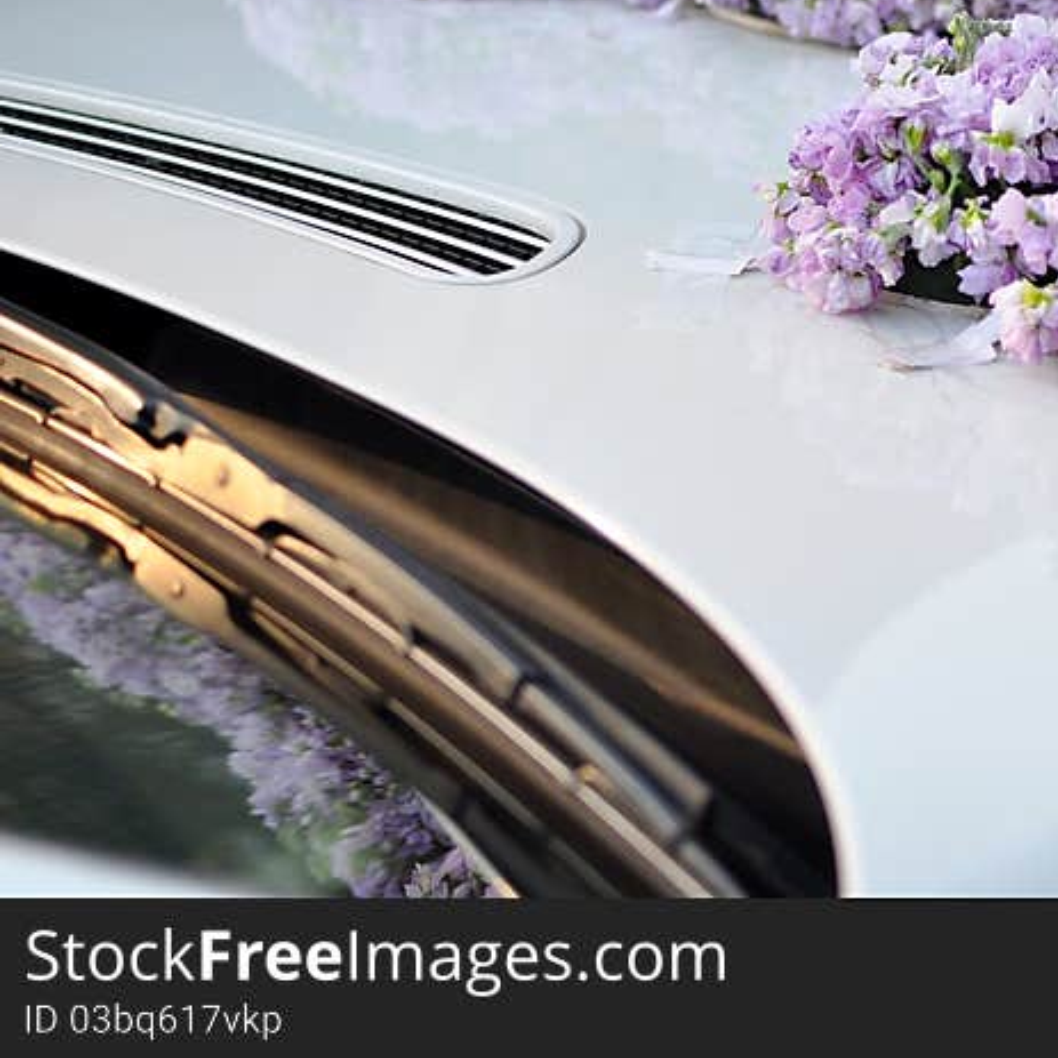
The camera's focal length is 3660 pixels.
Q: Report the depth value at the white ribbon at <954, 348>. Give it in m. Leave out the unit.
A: 1.69
